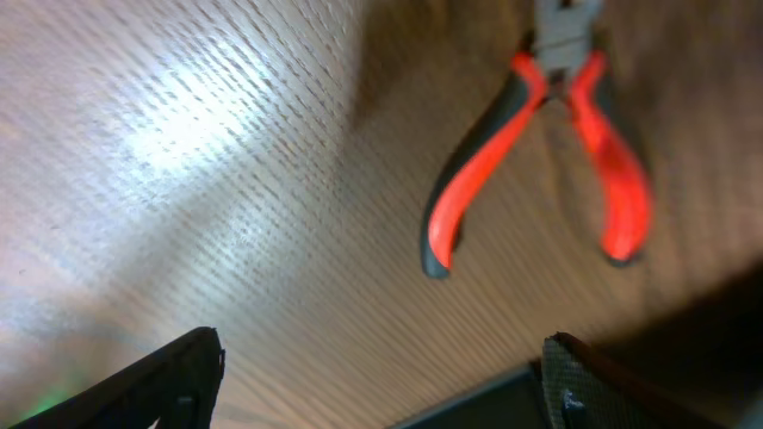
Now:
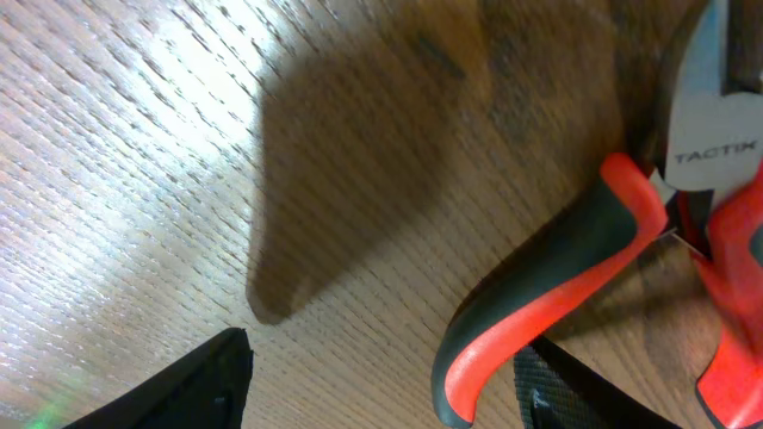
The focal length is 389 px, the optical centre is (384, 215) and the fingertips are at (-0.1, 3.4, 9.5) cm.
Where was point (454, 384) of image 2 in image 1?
[435, 236]
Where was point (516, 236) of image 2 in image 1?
[468, 120]
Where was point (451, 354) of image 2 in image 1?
[430, 215]
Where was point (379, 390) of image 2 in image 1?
[381, 270]
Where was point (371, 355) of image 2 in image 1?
[375, 232]
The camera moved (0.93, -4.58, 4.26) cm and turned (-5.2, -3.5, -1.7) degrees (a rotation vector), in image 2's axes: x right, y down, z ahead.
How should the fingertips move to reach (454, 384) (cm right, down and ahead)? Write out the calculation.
Match in image 1: (435, 236)
Lens distortion: small
Corrected for the turn = (435, 236) rotated by (5.2, 3.5, 1.7) degrees = (459, 203)
Shift in y = 203 − 384 = -181 px
Pixels from centre = 203 − 215 = -12 px
Depth = (focal length × move down − pixels from centre × move ahead) / shift = (389 × (-4.58) − (-12) × 4.26) / (-181) = (-1781.62 − (-51.12)) / (-181) = -1730.5 / (-181) = 9.6 cm
Right of the camera = (x − centre x) × depth / focal length = (454 − 384) × 9.6 / 389 = 1.7 cm
Down from the camera = (y − centre y) × depth / focal length = (384 − 215) × 9.6 / 389 = 4.2 cm
Offset = (right, down, depth) − fingertips = (1.7, 4.2, 9.6) − (-0.1, 3.4, 9.5) = (1.8, 0.8, 0.1) cm
Between the fingers? yes
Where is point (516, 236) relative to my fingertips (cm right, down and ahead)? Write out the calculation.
Match in image 1: (468, 120)
Lens distortion: small
Corrected for the turn = (468, 120) rotated by (5.2, 3.5, 1.7) degrees = (499, 83)
Shift in y = 83 − 236 = -153 px
Pixels from centre = 83 − 215 = -132 px
Depth = (focal length × move down − pixels from centre × move ahead) / shift = (389 × (-4.58) − (-132) × 4.26) / (-153) = (-1781.62 − (-562.32)) / (-153) = -1219.3 / (-153) = 8.0 cm
Right of the camera = (x − centre x) × depth / focal length = (516 − 384) × 8.0 / 389 = 2.7 cm
Down from the camera = (y − centre y) × depth / focal length = (236 − 215) × 8.0 / 389 = 0.4 cm
Offset = (right, down, depth) − fingertips = (2.7, 0.4, 8.0) − (-0.1, 3.4, 9.5) = (2.8, -3.0, -1.5) cm
Between the fingers? no
